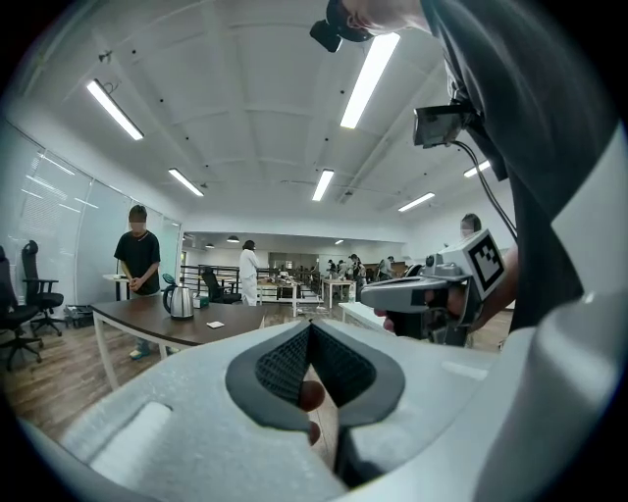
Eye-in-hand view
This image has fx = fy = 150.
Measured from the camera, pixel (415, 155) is 253.3 centimetres away.
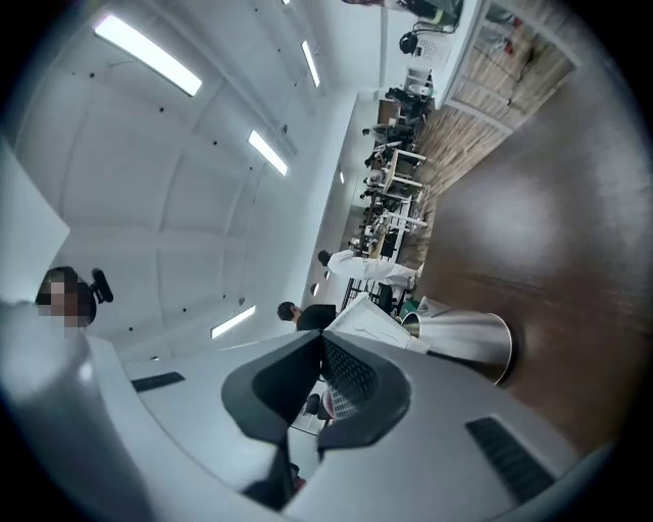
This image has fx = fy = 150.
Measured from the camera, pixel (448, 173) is 182.5 centimetres away.
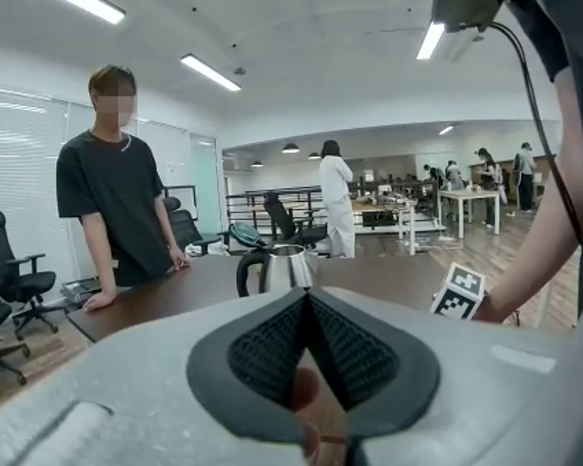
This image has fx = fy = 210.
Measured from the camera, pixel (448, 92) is 283.6 centimetres away.
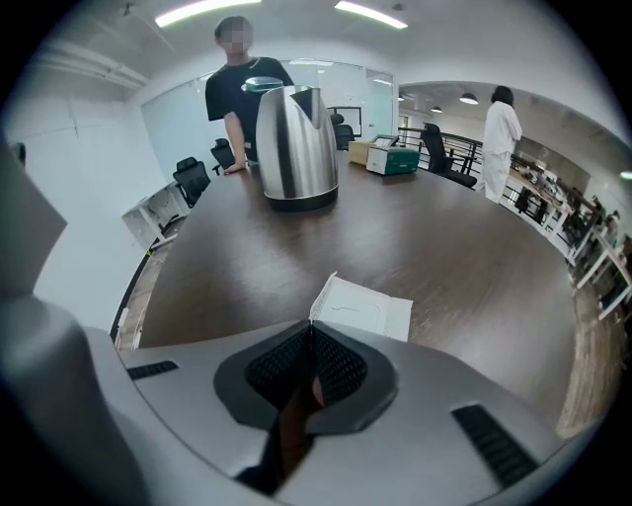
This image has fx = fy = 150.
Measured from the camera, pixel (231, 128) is 60.8 centimetres away.
